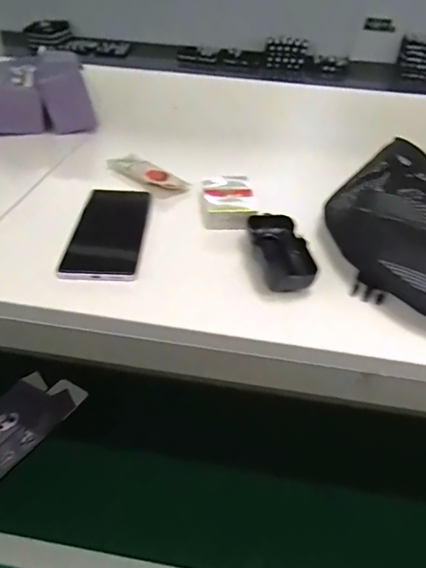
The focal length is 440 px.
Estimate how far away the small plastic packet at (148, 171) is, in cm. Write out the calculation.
Endpoints: (114, 158), (185, 191)
Real size ≈ 10.5 cm
Size in pixels = √((185 - 114)² + (191 - 158)²) = 78 px
Distance from the camera = focal length · real size / size in pixels = 440 · 10.5 / 78 = 59.2 cm
